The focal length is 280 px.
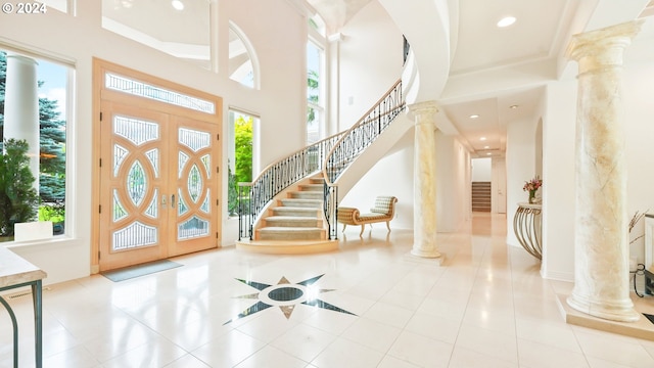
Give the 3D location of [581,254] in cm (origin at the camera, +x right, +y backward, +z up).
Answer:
(250, -275, -69)

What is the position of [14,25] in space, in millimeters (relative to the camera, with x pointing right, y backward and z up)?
(-3722, -3350, 1894)

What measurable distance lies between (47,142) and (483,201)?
15.9 metres

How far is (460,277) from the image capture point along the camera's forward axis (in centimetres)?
394

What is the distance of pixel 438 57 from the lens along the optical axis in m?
3.03

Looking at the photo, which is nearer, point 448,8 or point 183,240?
point 448,8

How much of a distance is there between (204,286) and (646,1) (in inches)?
197

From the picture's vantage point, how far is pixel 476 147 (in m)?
10.3

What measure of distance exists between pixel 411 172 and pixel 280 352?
281 inches

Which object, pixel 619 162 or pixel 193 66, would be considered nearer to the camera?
pixel 619 162

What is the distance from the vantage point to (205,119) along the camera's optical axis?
5.50m

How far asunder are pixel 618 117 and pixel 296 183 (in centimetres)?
584

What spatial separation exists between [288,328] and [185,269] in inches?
98.9

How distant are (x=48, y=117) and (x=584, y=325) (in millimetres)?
6572

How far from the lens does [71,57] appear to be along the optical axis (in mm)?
3791

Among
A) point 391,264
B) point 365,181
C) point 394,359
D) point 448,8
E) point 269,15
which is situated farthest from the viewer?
point 365,181

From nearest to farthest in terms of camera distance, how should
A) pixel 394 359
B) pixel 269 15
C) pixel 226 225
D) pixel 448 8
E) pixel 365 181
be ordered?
pixel 394 359 < pixel 448 8 < pixel 226 225 < pixel 269 15 < pixel 365 181

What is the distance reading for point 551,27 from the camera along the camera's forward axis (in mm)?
3086

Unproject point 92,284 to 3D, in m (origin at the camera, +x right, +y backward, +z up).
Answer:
(-2.98, -3.57, -1.28)

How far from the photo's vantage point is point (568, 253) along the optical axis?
12.6 ft

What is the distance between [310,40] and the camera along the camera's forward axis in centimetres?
950

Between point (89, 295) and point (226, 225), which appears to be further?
point (226, 225)

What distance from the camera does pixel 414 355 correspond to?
212cm
